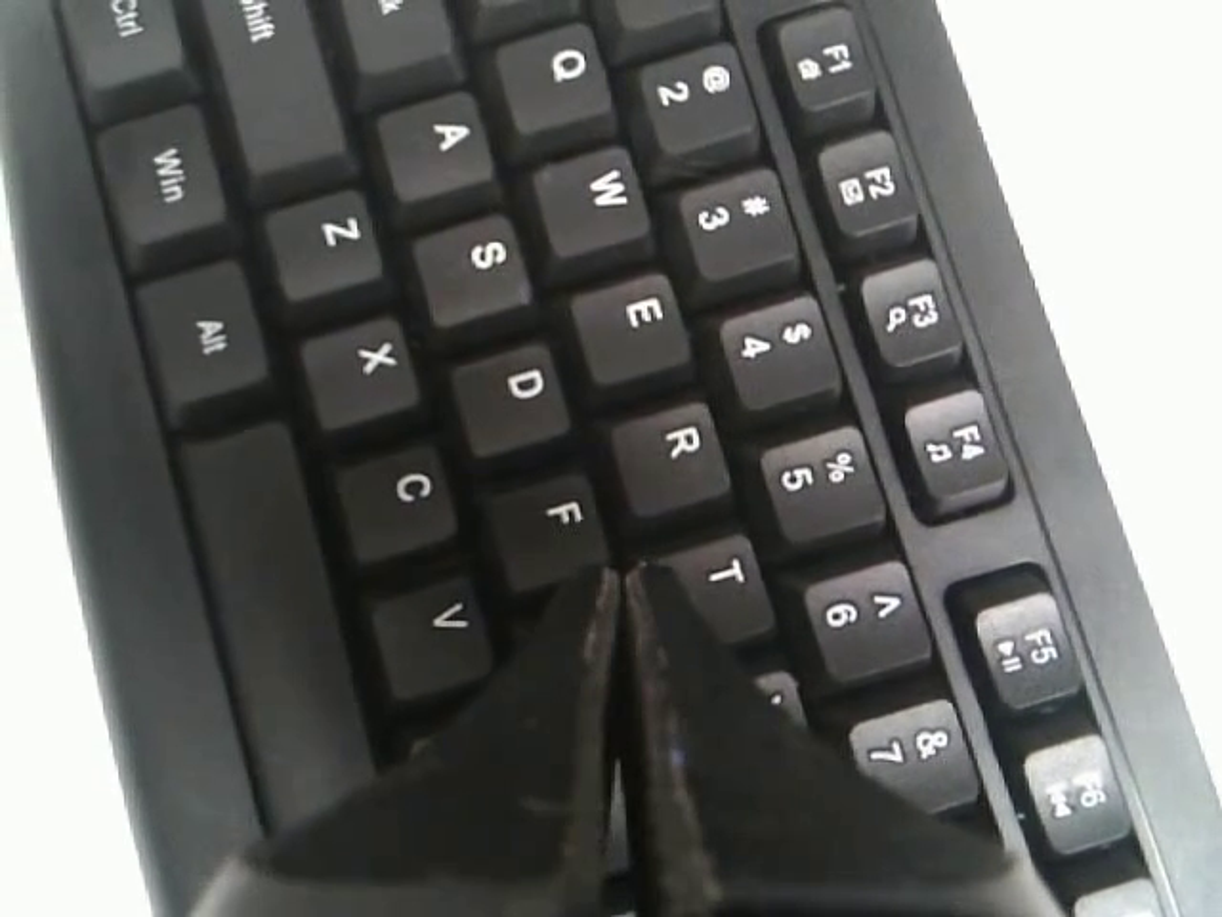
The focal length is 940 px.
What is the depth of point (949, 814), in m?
0.12
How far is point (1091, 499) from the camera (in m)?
0.13
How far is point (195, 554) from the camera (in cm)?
13.3
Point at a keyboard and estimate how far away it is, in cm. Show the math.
Location: (440, 306)
Opposite edges: (58, 458), (1093, 458)
Size in pixels = 1093 - 58 = 1035 px
Physical size ~ 14.7 cm
Depth = focal length * physical size / size in pixels = 940 * 14.7 / 1035 = 13.4 cm
